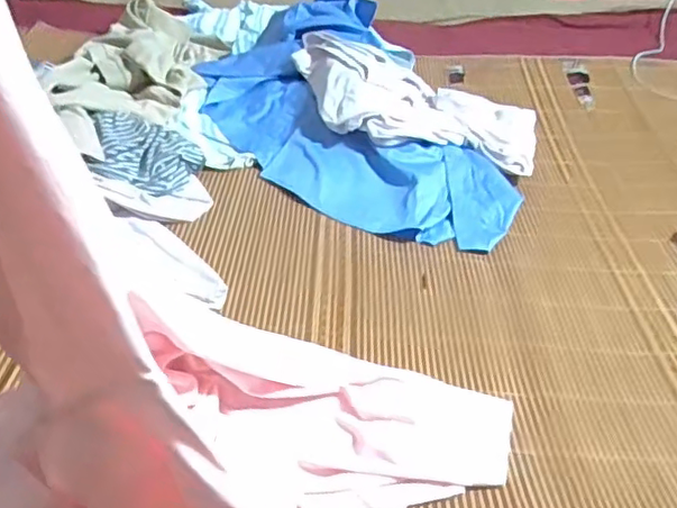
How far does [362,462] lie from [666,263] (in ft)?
1.68

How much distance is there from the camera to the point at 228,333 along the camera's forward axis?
612 mm

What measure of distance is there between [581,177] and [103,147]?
0.68 metres

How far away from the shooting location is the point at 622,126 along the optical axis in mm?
1148

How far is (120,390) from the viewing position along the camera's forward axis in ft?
1.18

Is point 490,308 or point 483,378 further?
point 490,308

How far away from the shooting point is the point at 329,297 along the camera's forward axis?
0.72m

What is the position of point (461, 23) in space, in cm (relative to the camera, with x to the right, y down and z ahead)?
(28.9, -54.0, 155.6)

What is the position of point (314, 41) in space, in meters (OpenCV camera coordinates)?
(-0.039, -0.349, 1.091)

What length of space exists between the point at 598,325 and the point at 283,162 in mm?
469

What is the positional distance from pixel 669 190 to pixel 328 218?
50.9cm

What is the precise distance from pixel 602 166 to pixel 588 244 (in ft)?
0.75

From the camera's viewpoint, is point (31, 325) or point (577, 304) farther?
point (577, 304)

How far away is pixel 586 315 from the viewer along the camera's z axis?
73.4 centimetres

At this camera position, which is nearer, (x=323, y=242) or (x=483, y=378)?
(x=483, y=378)

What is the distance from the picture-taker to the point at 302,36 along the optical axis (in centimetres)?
111.5

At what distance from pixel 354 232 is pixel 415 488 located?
0.37m

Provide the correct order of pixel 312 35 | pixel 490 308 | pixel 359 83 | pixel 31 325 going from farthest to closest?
pixel 312 35 → pixel 359 83 → pixel 490 308 → pixel 31 325

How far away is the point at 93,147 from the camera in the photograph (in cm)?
82.9

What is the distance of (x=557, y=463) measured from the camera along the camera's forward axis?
562 mm

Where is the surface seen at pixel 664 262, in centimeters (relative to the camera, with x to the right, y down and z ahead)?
(40.6, 1.0, 82.9)

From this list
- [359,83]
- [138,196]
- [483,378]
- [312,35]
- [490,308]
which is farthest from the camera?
[312,35]

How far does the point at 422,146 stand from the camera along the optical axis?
93.5 centimetres
